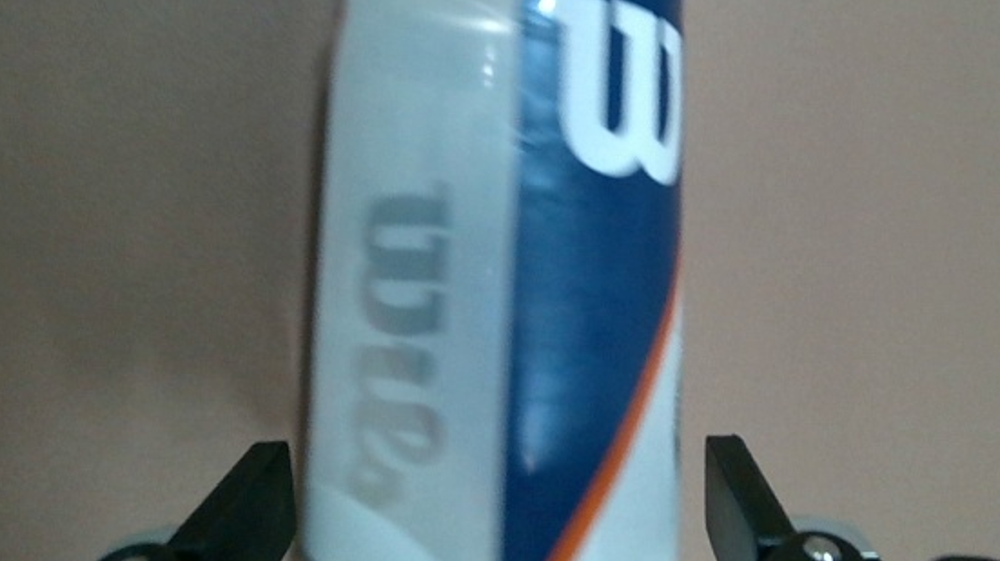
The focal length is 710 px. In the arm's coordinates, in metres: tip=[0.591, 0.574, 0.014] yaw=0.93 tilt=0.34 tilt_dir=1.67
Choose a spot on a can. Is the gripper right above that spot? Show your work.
Can: at (492, 472)
Going straight down, the gripper lands at: (500, 458)
Gap right in the image ≈ -0.013 m
Gap up in the image ≈ 0.012 m
Image right, in the arm's axes = (cos(yaw), sin(yaw)) = (cos(0.93), sin(0.93)) = (0.598, 0.802)
Image up, in the arm's axes = (-sin(yaw), cos(yaw)) = (-0.802, 0.598)
Move = gap right × image right + gap up × image up = -0.013 × (0.598, 0.802) + 0.012 × (-0.802, 0.598) = (-0.017, -0.003) m
Target = tip + move = (0.591, 0.574) + (-0.017, -0.003) = (0.574, 0.571) m
Distance to move = √((-0.017)² + (-0.003)²) = 0.017 m
Lined up (within 0.02 m)? 0.017 < 0.02, so yes
